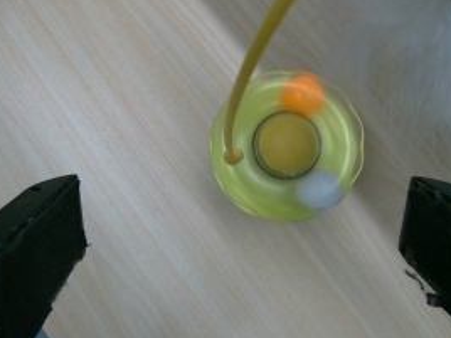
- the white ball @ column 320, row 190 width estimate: 2.2 centimeters.
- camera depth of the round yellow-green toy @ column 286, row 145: 20.1 centimeters.
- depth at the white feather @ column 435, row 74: 24.5 centimeters.
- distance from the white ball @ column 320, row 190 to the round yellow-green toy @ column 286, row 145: 3.1 centimeters.
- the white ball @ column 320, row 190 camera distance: 19.8 centimeters.
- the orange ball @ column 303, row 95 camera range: 19.9 centimeters.
